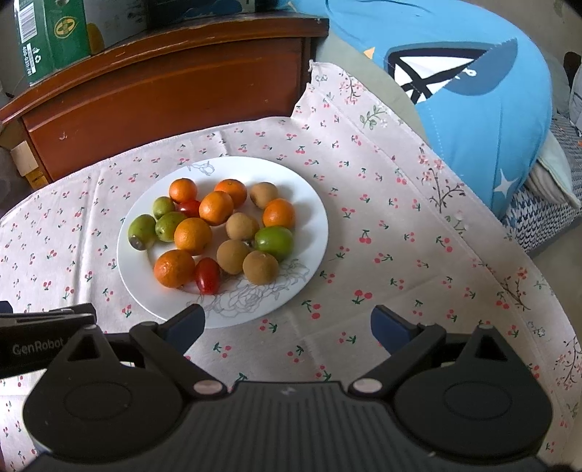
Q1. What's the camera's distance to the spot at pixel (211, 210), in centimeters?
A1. About 22.6 cm from the camera.

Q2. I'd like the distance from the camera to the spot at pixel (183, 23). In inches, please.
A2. Depth: 12.0 in.

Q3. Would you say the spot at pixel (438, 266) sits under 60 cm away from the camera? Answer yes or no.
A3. yes

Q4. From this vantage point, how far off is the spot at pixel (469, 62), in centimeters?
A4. Estimated at 13.2 cm.

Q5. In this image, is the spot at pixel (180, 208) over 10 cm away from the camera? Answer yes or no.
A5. yes

